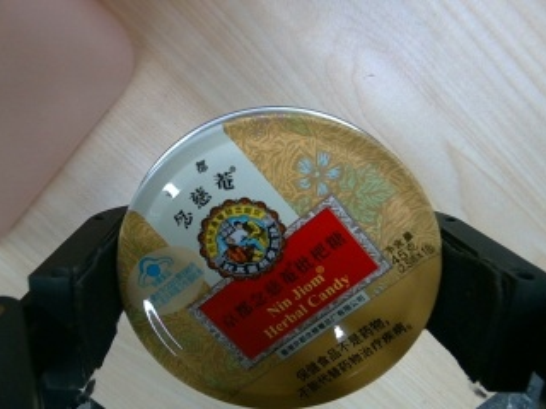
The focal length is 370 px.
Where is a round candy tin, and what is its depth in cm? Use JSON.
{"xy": [278, 247], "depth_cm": 6.9}
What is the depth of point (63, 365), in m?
0.064
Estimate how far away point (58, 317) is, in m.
0.062
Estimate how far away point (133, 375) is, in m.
0.230
